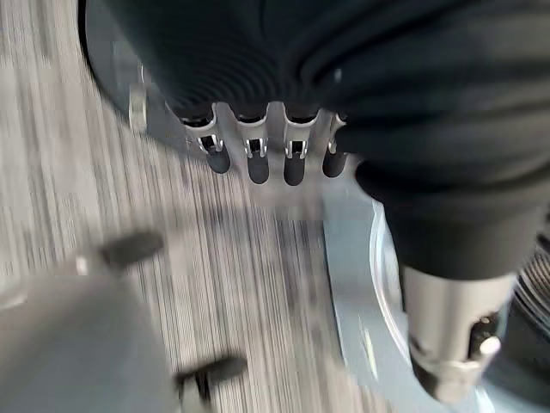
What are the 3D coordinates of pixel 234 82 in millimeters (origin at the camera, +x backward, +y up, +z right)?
(-78, 40, -13)

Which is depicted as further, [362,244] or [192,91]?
[362,244]

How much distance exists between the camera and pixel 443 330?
0.246 ft

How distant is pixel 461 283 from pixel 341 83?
0.056m

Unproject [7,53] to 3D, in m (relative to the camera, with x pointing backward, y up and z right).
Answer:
(-0.503, 0.323, -0.526)

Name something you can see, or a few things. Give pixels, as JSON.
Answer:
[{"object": "door glass", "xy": [112, 64]}]

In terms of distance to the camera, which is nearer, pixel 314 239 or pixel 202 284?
pixel 202 284

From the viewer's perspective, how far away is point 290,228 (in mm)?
674

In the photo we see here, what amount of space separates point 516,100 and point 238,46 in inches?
2.31

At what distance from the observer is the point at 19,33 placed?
1.673ft

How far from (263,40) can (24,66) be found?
0.717 meters

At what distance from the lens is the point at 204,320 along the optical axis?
603mm

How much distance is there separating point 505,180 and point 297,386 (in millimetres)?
742

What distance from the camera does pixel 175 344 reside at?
0.579 meters

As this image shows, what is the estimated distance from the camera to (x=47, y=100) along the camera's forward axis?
0.524 meters

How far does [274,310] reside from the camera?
655 mm

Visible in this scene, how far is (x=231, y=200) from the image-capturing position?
630mm

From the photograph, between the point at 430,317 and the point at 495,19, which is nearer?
the point at 495,19
